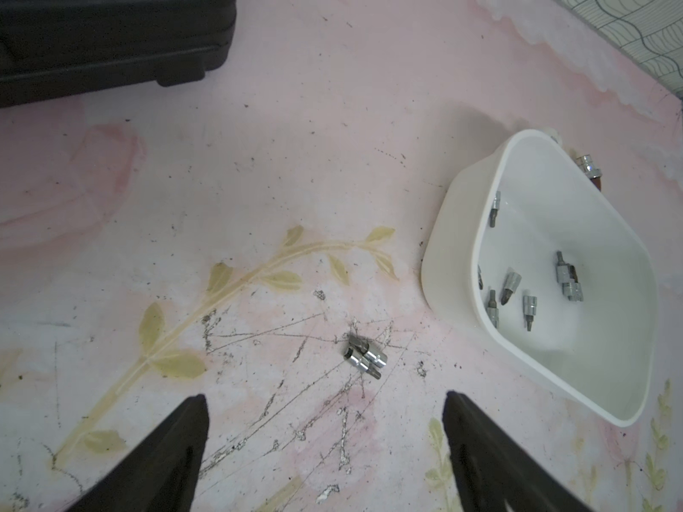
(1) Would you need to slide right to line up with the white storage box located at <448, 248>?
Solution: Yes.
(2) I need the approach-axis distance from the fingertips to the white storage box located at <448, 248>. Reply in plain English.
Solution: Around 13.1 cm to go.
